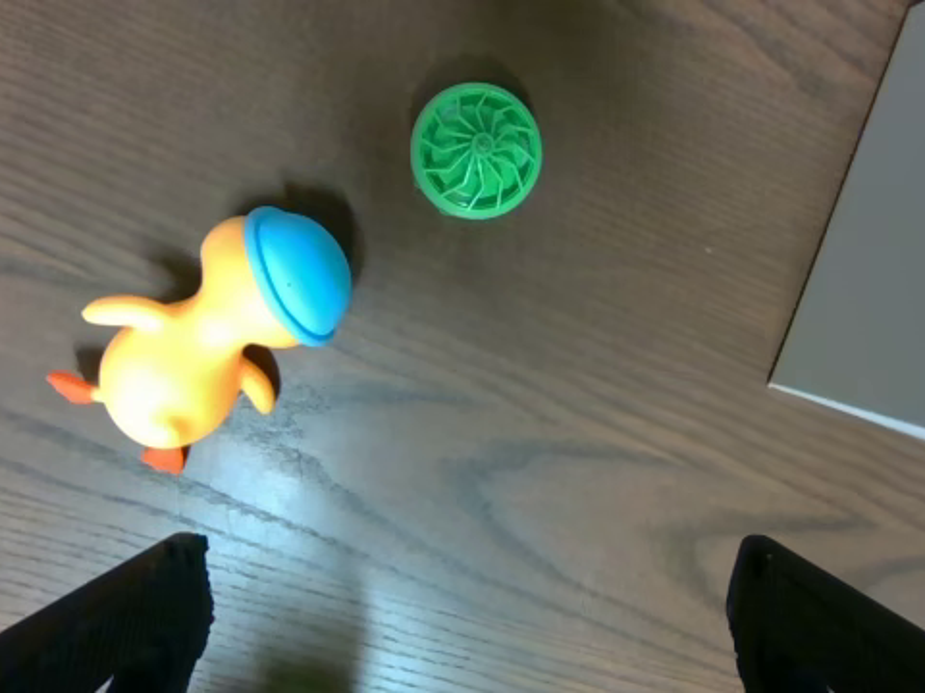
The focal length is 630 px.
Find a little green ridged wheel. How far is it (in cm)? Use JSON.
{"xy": [476, 145], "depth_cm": 23.8}
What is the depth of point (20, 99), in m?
0.238
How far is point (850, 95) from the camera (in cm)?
28.7
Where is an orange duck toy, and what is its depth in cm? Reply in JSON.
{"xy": [270, 301], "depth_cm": 21.3}
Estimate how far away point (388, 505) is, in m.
0.280
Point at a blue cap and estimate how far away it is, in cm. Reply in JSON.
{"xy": [295, 256], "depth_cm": 21.6}
